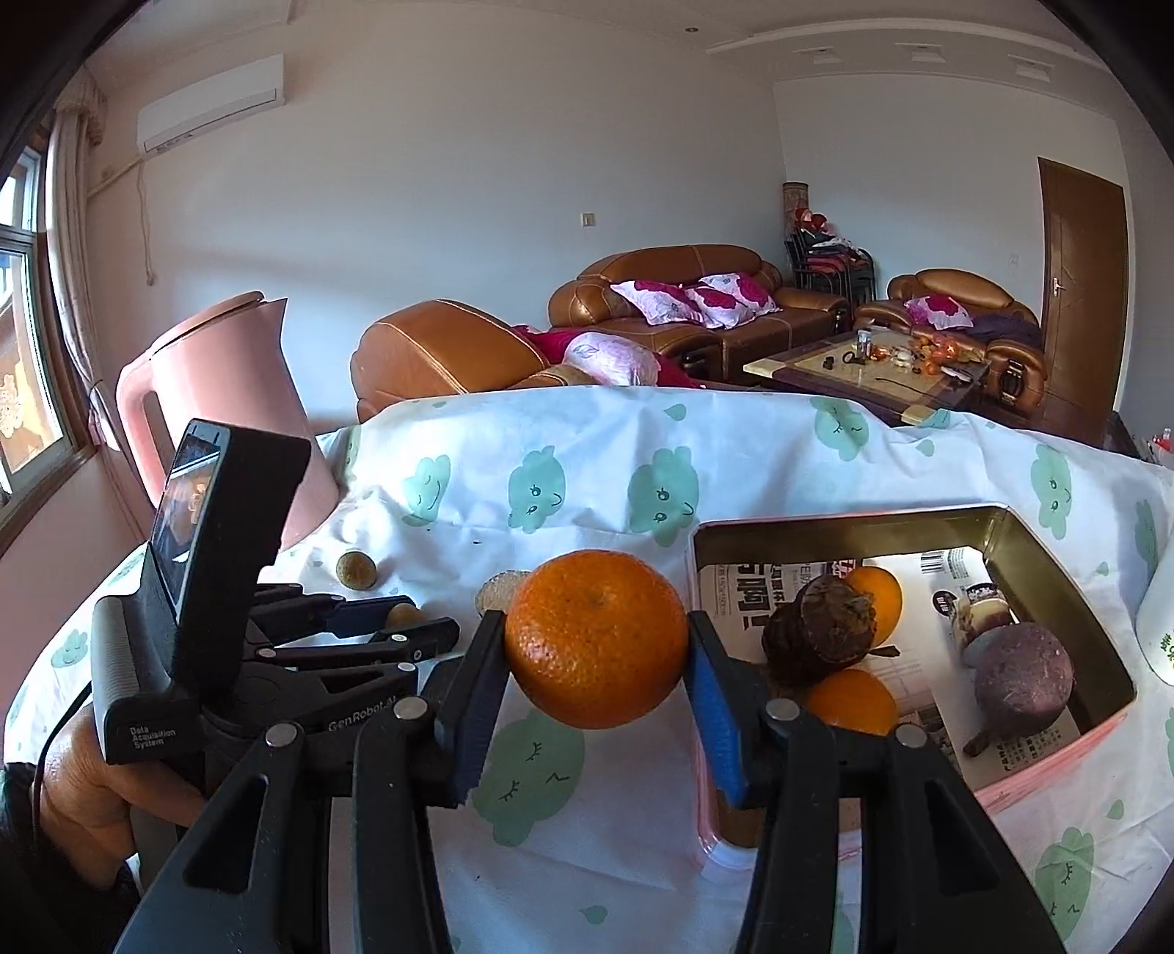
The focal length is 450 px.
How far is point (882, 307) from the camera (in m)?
2.60
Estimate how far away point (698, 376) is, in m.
2.07
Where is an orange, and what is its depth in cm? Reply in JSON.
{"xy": [596, 634], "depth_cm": 9.7}
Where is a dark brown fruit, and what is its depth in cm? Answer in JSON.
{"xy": [821, 634], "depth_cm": 14.5}
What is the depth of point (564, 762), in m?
0.16
